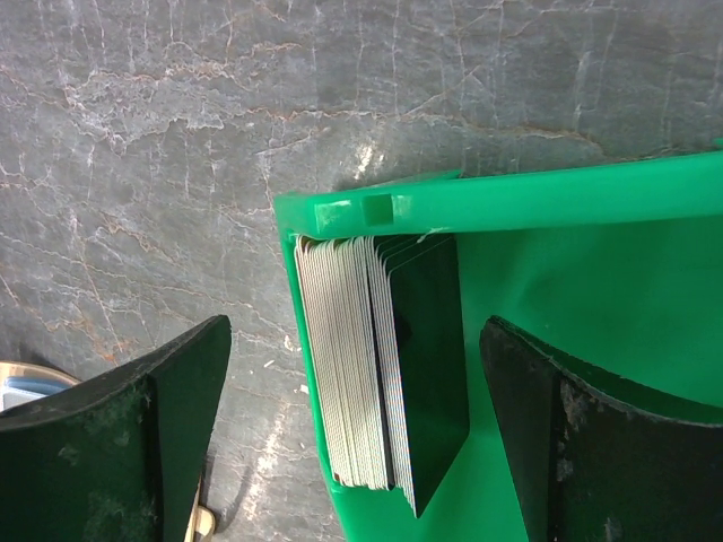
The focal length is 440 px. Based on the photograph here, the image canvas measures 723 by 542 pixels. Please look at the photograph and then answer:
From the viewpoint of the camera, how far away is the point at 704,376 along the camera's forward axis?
6.00 inches

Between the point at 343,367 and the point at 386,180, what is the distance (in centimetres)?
7.8

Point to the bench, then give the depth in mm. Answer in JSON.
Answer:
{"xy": [171, 113], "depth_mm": 204}

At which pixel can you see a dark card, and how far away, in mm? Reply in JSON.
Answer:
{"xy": [432, 351], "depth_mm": 152}

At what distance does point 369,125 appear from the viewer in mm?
172

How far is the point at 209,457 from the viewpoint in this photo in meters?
0.258

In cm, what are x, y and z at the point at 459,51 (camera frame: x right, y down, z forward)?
(3.5, -7.8, 15.4)

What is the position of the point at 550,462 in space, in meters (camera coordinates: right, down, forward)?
(0.042, 0.042, 0.096)

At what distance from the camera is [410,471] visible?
141mm

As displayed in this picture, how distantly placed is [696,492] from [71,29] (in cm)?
28.0

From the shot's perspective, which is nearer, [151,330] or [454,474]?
[454,474]

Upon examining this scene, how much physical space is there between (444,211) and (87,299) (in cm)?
24.6

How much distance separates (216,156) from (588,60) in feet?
0.499

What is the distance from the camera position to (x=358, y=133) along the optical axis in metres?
0.175

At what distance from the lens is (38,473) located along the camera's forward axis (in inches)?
2.39

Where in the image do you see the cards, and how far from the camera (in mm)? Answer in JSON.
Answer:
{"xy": [345, 361], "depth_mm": 138}

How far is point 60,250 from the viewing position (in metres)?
0.257

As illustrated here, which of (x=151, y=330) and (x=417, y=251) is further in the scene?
(x=151, y=330)

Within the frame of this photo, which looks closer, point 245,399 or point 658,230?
point 658,230

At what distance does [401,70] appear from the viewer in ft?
0.533
